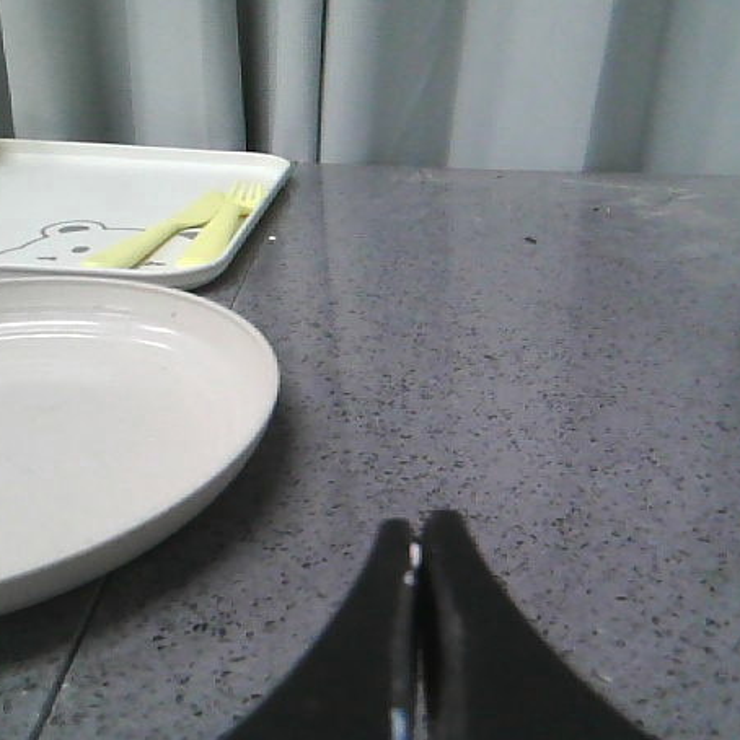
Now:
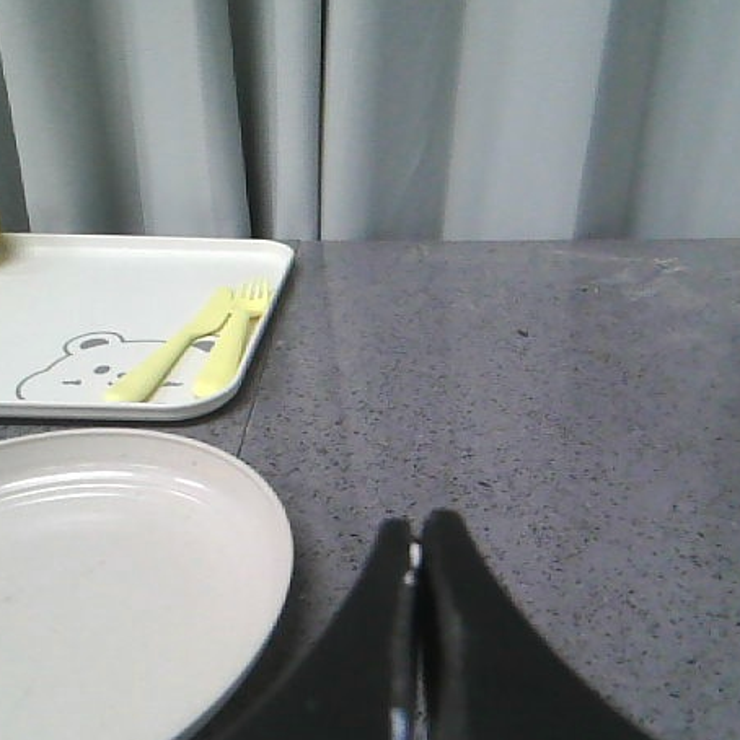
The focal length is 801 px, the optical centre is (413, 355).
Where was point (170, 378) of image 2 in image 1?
[152, 259]
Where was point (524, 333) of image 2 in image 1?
[532, 240]
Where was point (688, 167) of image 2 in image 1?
[705, 98]
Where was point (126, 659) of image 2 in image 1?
[86, 485]
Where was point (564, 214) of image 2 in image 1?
[575, 144]
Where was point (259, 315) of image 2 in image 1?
[250, 211]
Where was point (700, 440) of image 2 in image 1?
[722, 329]
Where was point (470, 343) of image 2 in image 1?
[475, 245]
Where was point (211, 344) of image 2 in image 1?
[197, 233]
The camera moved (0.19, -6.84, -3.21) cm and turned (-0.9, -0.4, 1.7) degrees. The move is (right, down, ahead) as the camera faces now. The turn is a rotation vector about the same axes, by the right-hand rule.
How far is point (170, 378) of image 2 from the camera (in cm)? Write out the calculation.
In image 1: (152, 259)
Lens distortion: small
With the camera's turn undone = (152, 259) rotated by (0.9, 0.4, -1.7) degrees = (155, 254)
Shift in y = 254 - 378 = -124 px
Pixels from centre = 254 - 355 = -101 px
Depth = (focal length * move down - pixels from centre * move ahead) / shift = (801 * (-6.84) - (-101) * (-3.21)) / (-124) = (-5478.84 - 324.21) / (-124) = -5803.05 / (-124) = 46.8 cm
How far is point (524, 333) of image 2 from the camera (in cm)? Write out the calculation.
In image 1: (532, 240)
Lens distortion: small
With the camera's turn undone = (532, 240) rotated by (0.9, 0.4, -1.7) degrees = (534, 223)
Shift in y = 223 - 333 = -110 px
Pixels from centre = 223 - 355 = -132 px
Depth = (focal length * move down - pixels from centre * move ahead) / shift = (801 * (-6.84) - (-132) * (-3.21)) / (-110) = (-5478.84 - 423.72) / (-110) = -5902.56 / (-110) = 53.7 cm
